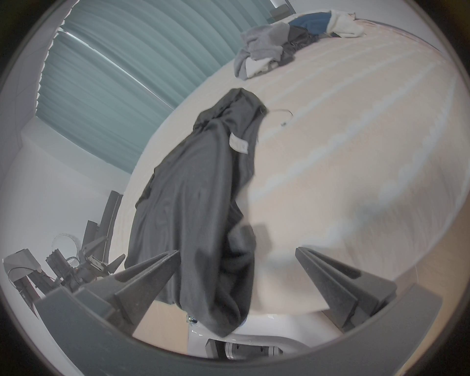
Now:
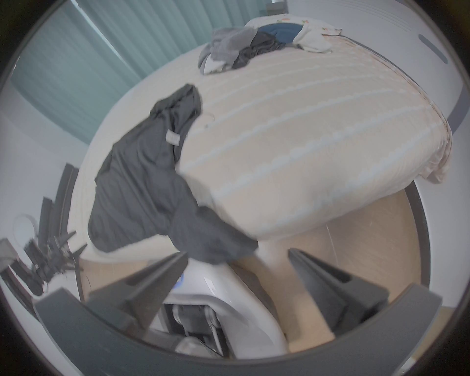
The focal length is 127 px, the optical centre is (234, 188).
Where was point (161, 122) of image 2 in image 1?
[210, 134]
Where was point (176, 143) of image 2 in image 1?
[244, 150]
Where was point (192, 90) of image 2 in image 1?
[242, 93]
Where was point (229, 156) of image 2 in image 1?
[348, 160]
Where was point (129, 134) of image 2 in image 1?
[171, 155]
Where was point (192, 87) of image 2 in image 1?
[240, 90]
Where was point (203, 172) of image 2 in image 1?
[311, 193]
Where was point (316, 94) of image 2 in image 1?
[393, 74]
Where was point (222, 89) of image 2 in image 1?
[282, 83]
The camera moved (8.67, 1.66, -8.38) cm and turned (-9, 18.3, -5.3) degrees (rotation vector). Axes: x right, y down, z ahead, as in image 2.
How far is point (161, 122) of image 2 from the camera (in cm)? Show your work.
Match in image 1: (210, 134)
Lens distortion: too large to triangulate
Depth by eye ≈ 29.6 cm
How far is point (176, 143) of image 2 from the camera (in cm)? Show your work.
Match in image 1: (244, 150)
Lens distortion: too large to triangulate
Depth by eye ≈ 24.2 cm
